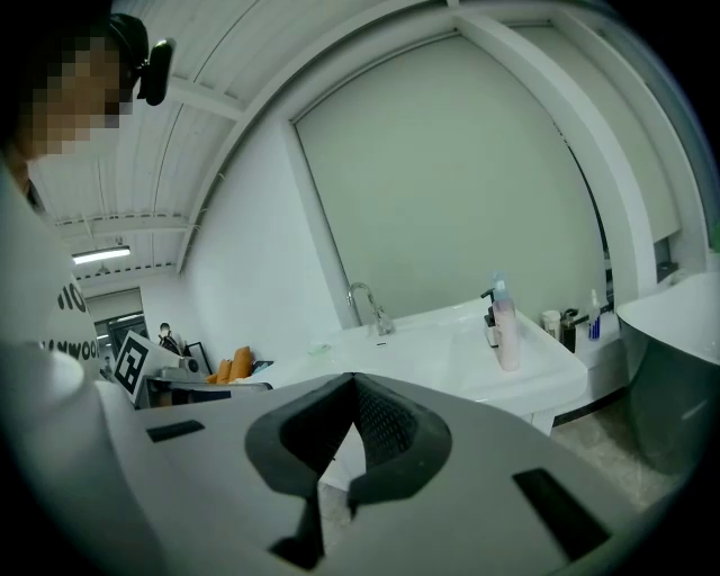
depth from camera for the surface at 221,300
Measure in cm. 162.6 centimeters.
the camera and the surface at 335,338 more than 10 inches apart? Yes.
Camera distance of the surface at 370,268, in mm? 969 millimeters.
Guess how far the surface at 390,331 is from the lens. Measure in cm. 72.2 centimeters.
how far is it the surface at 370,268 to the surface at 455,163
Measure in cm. 72.2 centimeters.
